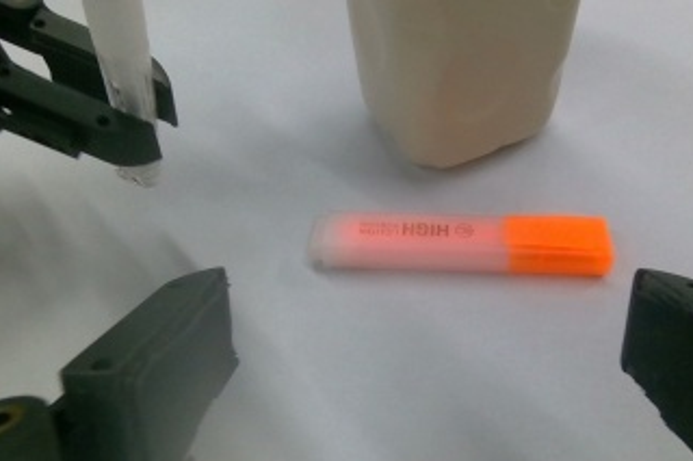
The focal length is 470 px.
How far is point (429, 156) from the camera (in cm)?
21.6
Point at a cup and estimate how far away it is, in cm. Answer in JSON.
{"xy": [462, 74], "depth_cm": 18.3}
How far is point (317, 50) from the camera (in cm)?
30.7
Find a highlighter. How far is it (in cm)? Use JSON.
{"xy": [462, 245], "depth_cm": 18.6}
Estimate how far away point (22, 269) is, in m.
0.218
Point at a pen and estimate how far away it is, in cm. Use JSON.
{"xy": [122, 66], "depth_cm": 13.4}
